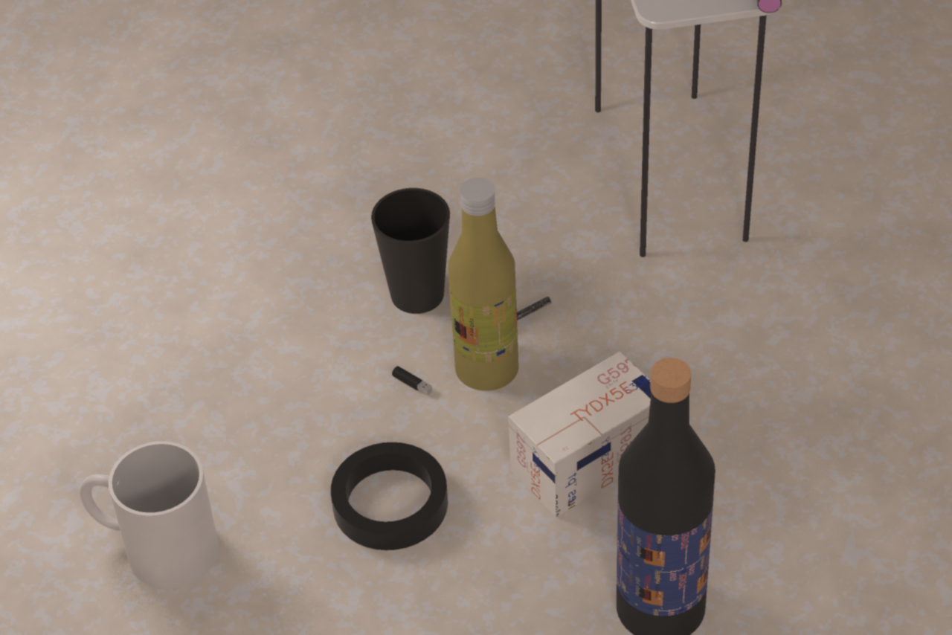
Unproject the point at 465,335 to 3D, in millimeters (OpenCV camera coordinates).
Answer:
(-10, 17, 1912)

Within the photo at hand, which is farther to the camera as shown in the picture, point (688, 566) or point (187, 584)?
point (187, 584)

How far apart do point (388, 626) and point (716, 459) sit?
1.109 feet

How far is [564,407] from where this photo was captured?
6.044ft

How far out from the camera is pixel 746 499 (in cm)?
186.2

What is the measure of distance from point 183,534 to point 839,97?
87.6 centimetres

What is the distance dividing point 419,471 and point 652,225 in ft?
1.271

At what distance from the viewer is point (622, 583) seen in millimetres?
1735

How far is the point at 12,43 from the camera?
7.649 ft

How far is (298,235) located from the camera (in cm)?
210.9

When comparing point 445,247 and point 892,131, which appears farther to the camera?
point 892,131

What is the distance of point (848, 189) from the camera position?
6.964 feet

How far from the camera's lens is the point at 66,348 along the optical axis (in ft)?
6.618

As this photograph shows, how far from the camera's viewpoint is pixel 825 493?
1.863 meters

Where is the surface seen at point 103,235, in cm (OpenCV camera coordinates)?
(-37.5, -8.3, 212.0)

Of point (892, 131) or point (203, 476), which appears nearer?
point (203, 476)

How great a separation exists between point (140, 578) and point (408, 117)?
63.2 cm
